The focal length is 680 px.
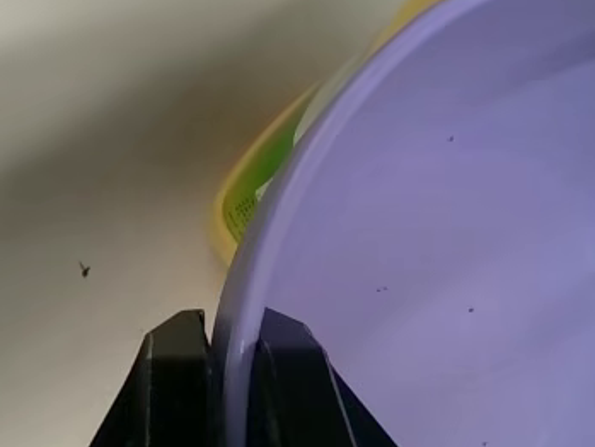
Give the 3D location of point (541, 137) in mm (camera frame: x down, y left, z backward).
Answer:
(-16, -45, -136)

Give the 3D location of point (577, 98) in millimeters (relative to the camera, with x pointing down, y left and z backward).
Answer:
(-22, -50, -133)

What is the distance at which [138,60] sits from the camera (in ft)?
0.989

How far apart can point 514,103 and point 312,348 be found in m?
0.072

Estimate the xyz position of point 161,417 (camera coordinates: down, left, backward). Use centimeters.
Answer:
(2.0, 1.4, -6.6)

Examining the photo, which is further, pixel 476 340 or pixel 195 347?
pixel 476 340

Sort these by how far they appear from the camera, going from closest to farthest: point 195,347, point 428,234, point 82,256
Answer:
point 195,347 → point 428,234 → point 82,256

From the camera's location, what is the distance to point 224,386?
0.076 metres

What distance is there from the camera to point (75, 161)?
27.3 cm

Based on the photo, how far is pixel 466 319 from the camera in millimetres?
139

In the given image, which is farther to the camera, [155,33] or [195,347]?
[155,33]

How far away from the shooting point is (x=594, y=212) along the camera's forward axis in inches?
5.85

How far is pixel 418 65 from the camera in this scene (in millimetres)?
103

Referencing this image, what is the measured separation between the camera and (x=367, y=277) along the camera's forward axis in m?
0.125

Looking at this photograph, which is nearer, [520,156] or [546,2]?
[546,2]

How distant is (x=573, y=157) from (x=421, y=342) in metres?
0.047

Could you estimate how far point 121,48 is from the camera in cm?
29.9

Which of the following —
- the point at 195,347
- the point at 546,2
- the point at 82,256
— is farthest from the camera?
the point at 82,256

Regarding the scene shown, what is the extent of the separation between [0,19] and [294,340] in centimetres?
25.4

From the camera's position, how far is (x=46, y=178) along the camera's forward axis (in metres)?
0.265

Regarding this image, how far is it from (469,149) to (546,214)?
26 mm

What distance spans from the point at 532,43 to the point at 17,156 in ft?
0.690
